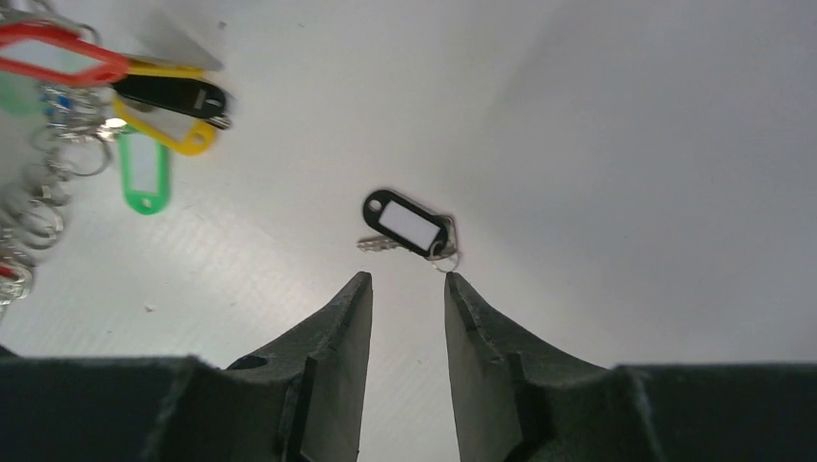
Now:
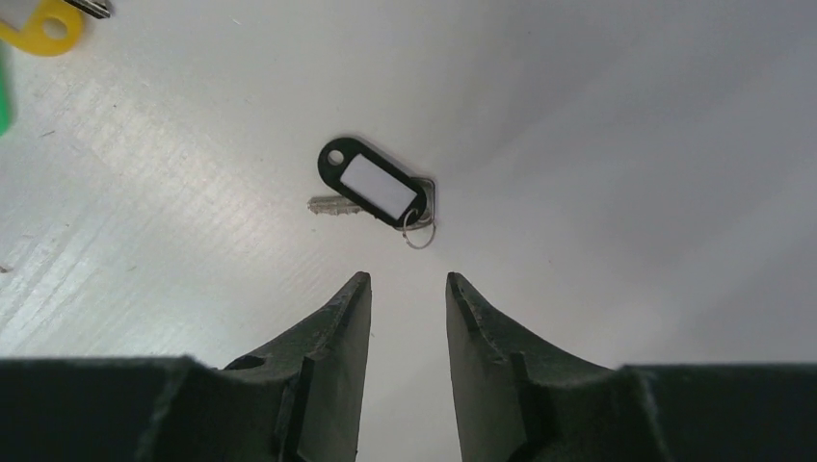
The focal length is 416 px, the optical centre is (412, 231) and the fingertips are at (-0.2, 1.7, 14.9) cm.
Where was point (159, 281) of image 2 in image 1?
[249, 315]
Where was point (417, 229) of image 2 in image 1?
[444, 258]
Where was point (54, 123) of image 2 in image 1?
[191, 199]
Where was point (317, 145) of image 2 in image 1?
[361, 199]
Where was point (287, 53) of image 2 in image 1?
[337, 135]
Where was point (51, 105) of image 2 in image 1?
[191, 187]
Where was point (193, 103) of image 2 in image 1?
[276, 176]
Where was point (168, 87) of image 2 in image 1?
[260, 167]
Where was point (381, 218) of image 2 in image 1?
[413, 250]
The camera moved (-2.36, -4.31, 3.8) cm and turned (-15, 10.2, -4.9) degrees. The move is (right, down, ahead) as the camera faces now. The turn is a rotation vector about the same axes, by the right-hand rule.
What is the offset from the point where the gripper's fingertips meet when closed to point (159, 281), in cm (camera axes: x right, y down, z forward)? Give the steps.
Same point in image 1: (249, 315)
Lens distortion: small
With the camera's turn undone = (249, 315) rotated by (15, -10.2, 4.9) degrees = (157, 189)
Disparity in y = 189 - 281 = -92 px
Pixels from centre = 189 - 231 = -42 px
Depth = (focal length × move down - pixels from centre × move ahead) / disparity = (416 × (-4.31) - (-42) × 3.8) / (-92) = (-1792.96 - (-159.6)) / (-92) = -1633.36 / (-92) = 17.8 cm
Right of the camera ≈ -11.0 cm
Down from the camera ≈ 2.2 cm
Offset = (right, down, depth) - fingertips = (-11.0, 2.2, 17.8) - (-0.2, 1.7, 14.9) = (-10.8, 0.5, 2.9) cm
Between the fingers? no
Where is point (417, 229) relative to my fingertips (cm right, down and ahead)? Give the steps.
Same point in image 1: (444, 258)
Lens distortion: small
With the camera's turn undone = (444, 258) rotated by (15, -10.2, 4.9) degrees = (372, 147)
Disparity in y = 147 - 229 = -82 px
Pixels from centre = 147 - 231 = -84 px
Depth = (focal length × move down - pixels from centre × move ahead) / disparity = (416 × (-4.31) - (-84) × 3.8) / (-82) = (-1792.96 - (-319.2)) / (-82) = -1473.76 / (-82) = 18.0 cm
Right of the camera = (x - centre x) × depth / focal length = (417 - 412) × 18.0 / 416 = 0.2 cm
Down from the camera = (y - centre y) × depth / focal length = (229 - 231) × 18.0 / 416 = -0.1 cm
Offset = (right, down, depth) - fingertips = (0.2, -0.1, 18.0) - (-0.2, 1.7, 14.9) = (0.4, -1.8, 3.1) cm
Between the fingers? no
